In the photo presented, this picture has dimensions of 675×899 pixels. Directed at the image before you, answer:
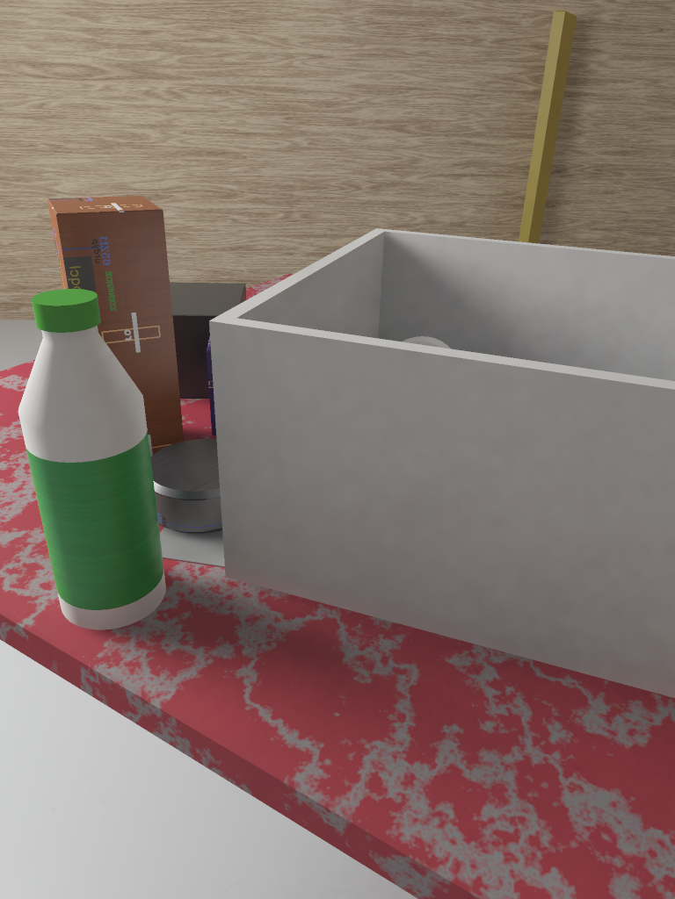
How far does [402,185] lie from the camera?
9.745 feet

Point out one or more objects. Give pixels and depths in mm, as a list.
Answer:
- bottle (91, 468): 337 mm

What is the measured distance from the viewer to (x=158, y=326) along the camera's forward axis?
0.501 meters

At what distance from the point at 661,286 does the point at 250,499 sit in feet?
1.227

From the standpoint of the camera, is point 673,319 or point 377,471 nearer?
point 377,471

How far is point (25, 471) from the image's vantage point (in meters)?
0.540

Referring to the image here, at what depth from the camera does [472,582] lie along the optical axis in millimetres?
366

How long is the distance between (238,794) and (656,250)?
3147 millimetres

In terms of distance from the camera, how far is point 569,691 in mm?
356

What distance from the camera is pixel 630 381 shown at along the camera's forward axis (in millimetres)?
292

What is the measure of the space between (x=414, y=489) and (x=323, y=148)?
2.837 metres

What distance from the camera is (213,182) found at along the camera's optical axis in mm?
2885

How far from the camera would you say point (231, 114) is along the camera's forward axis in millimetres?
2769

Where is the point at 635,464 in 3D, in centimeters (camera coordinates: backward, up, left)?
(-30.6, -0.7, -13.6)

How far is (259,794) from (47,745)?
96.7 centimetres

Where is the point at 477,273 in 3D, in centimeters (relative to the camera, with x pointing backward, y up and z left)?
(-57.7, 15.2, -12.1)

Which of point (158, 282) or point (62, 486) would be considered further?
point (158, 282)

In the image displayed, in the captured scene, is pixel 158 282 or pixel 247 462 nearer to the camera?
pixel 247 462
